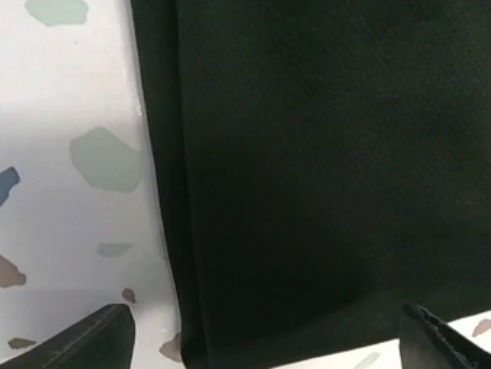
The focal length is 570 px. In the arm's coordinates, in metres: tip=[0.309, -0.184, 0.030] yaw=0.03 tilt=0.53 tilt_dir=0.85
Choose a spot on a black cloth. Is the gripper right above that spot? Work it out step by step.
Black cloth: pixel (436, 87)
Where the gripper would land: (246, 286)
Gap right in the image ~ 0.056 m
Gap up in the image ~ 0.051 m
Image right, in the arm's axes = (cos(yaw), sin(yaw)) = (cos(0.03), sin(0.03)) = (1.000, 0.030)
Image up, in the arm's axes = (-sin(yaw), cos(yaw)) = (-0.030, 1.000)
Move = gap right * image right + gap up * image up = 0.056 * (1.000, 0.030) + 0.051 * (-0.030, 1.000) = (0.054, 0.053) m
New position = tip + move = (0.309, -0.184) + (0.054, 0.053) = (0.363, -0.131) m
Length of the move = sqrt(0.054**2 + 0.053**2) = 0.076 m
Lined up (within 0.02 m)? 0.076 >= 0.02, so no
